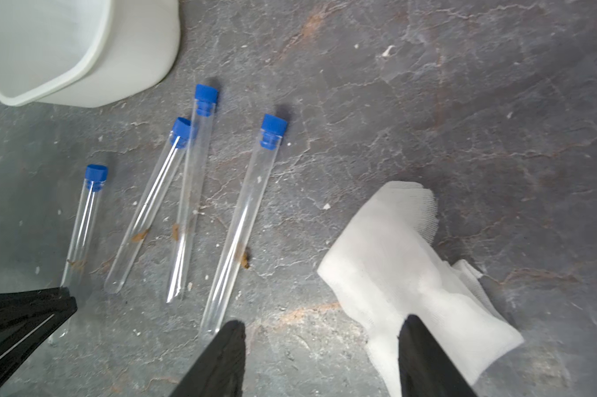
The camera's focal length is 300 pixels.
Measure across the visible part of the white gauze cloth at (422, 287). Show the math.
Physical size: about 6.7 cm
Edge pixels: (362, 325), (465, 261)
Size in pixels = sqrt((465 - 362)^2 + (325 - 261)^2) = 121 px
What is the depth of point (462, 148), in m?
0.159
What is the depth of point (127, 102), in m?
0.271
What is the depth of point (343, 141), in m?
0.186
